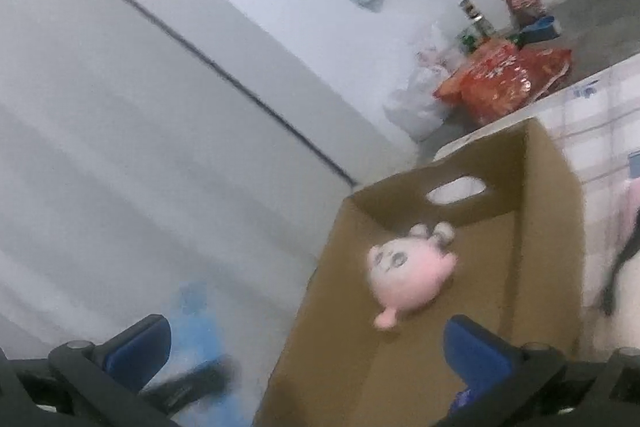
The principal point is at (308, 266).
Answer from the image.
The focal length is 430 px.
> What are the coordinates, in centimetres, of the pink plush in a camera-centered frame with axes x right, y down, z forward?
(11.4, 5.2, 48.2)
